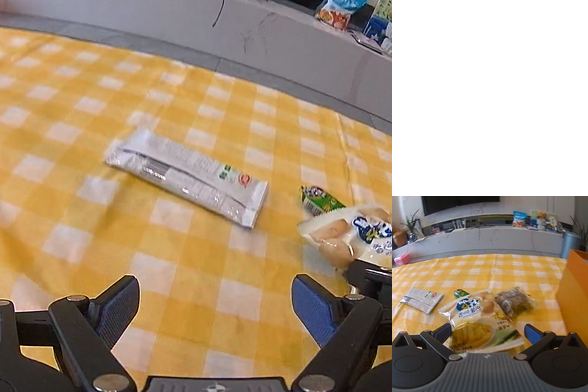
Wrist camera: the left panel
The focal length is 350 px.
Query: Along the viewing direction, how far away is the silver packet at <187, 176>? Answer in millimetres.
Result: 289 millimetres.
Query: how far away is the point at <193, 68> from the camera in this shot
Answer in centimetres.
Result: 46.3 centimetres.
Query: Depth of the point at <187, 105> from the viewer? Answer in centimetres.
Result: 39.0 centimetres.
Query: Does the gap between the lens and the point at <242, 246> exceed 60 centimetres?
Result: No.
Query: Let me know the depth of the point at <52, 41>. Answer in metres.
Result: 0.448 metres.
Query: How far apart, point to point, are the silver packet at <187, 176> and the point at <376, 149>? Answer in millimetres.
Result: 294 millimetres.
